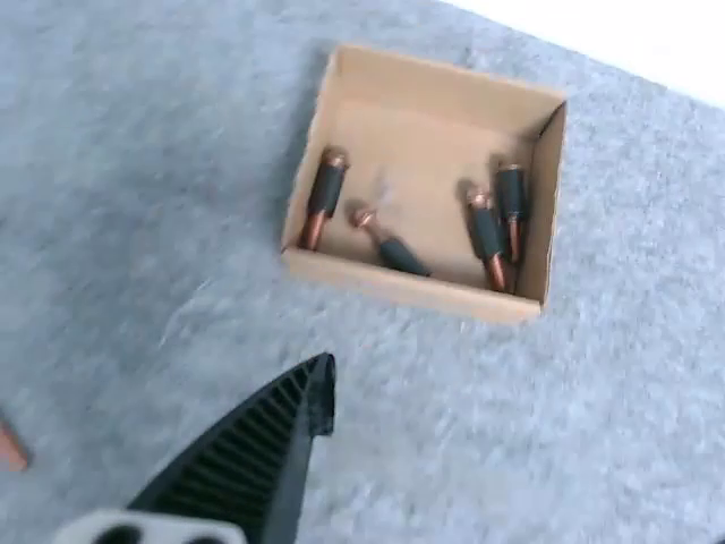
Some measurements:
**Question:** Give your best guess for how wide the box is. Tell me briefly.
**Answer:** About 15.9 cm, judging by the image.

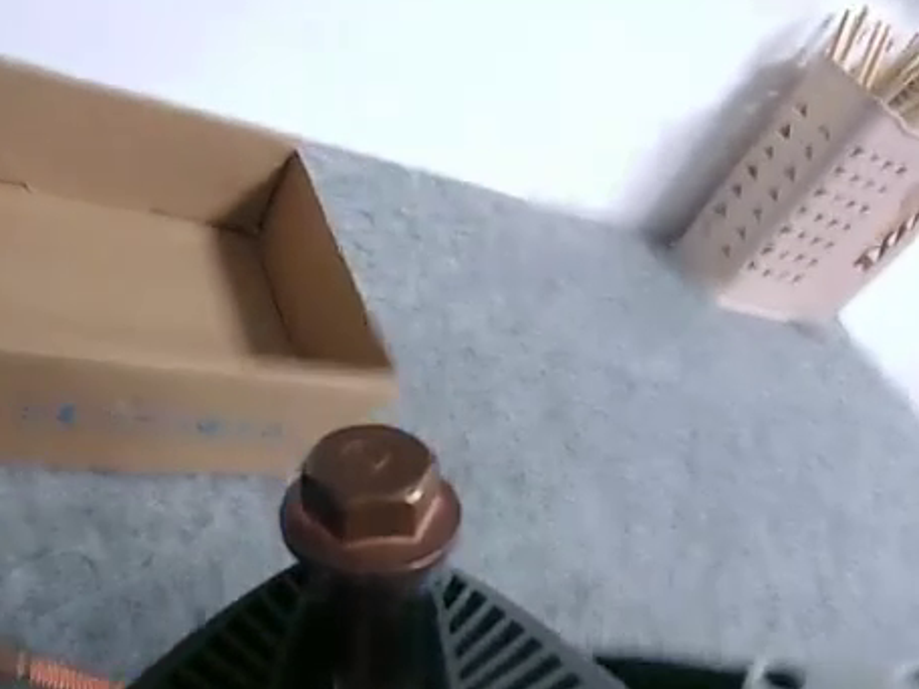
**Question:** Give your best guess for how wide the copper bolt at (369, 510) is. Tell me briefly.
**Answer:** About 2.2 cm, judging by the image.

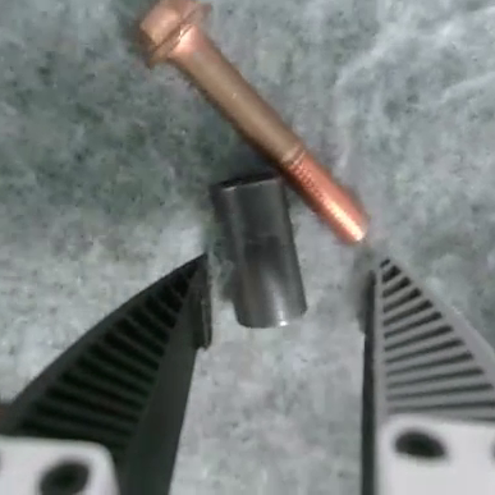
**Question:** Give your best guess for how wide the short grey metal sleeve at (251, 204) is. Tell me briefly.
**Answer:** About 1.6 cm, judging by the image.

